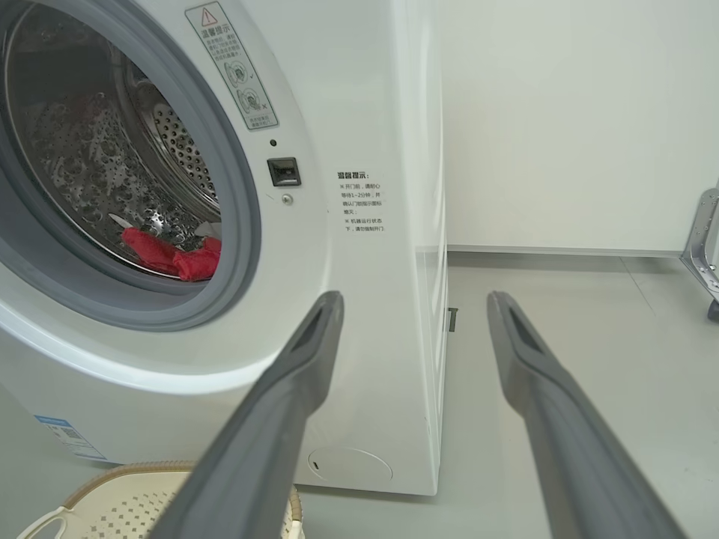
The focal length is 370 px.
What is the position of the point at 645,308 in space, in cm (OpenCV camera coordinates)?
(59.6, 8.1, 70.1)

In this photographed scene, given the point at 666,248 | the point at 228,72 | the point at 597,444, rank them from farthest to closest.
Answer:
the point at 666,248
the point at 228,72
the point at 597,444

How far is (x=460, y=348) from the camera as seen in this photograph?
682 millimetres

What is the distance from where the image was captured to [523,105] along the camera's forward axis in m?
0.66

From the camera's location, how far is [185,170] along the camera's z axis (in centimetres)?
67.6

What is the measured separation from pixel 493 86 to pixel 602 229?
0.40m

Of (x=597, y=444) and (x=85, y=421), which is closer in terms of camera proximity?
(x=597, y=444)

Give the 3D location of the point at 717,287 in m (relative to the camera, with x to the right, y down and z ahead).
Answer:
(0.710, 0.036, 0.642)

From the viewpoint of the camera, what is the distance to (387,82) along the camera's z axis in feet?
0.67

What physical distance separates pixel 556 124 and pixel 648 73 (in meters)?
0.17

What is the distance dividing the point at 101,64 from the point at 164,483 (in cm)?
57.5

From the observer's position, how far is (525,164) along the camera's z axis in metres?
0.72

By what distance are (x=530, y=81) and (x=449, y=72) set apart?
14.9 centimetres

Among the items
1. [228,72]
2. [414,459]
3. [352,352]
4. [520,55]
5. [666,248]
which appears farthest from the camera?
[666,248]

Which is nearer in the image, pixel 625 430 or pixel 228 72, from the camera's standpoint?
pixel 228 72

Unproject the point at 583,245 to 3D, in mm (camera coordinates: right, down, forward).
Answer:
(512, -56, 787)

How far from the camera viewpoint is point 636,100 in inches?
23.76

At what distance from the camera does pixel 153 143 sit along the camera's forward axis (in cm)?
64.8

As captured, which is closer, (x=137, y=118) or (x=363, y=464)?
(x=363, y=464)

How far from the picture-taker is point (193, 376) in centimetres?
41.7

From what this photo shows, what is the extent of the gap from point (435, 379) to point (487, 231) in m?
0.52

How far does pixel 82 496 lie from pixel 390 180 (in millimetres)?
475

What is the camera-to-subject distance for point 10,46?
0.34 meters
